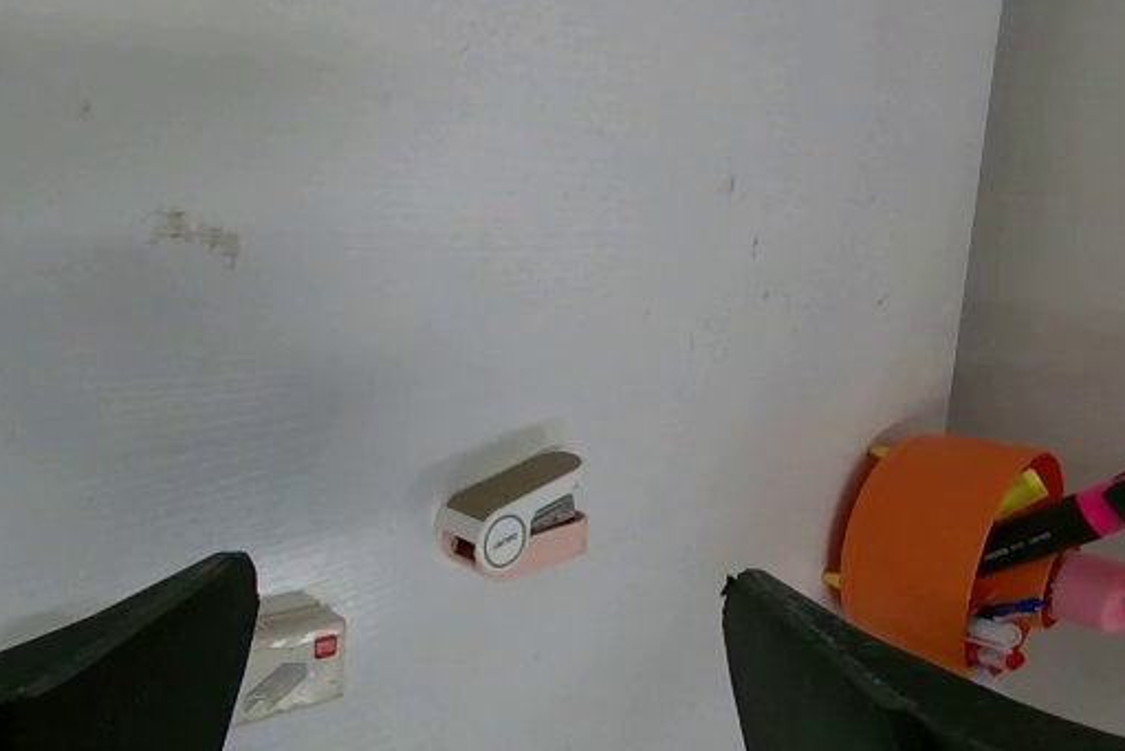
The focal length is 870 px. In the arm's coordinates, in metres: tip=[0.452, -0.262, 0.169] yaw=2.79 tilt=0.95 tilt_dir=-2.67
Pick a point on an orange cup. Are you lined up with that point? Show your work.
Orange cup: pixel (927, 501)
Where the gripper would land if it went straight down: (154, 448)
Error right in the picture ≈ 0.421 m
Error up in the picture ≈ -0.080 m
Picture right, in the arm's axes = (cos(yaw), sin(yaw)) = (cos(2.79), sin(2.79)) = (-0.939, 0.344)
Picture up, in the arm's axes = (-sin(yaw), cos(yaw)) = (-0.344, -0.939)
Move = error right * picture right + error up * picture up = 0.421 * (-0.939, 0.344) + (-0.080) * (-0.344, -0.939) = (-0.368, 0.220) m
Target = tip + move = (0.452, -0.262) + (-0.368, 0.220) = (0.084, -0.042) m
Length of the move = sqrt((-0.368)^2 + 0.220^2) = 0.429 m
Lined up (within 0.02 m)? 0.429 >= 0.02, so no
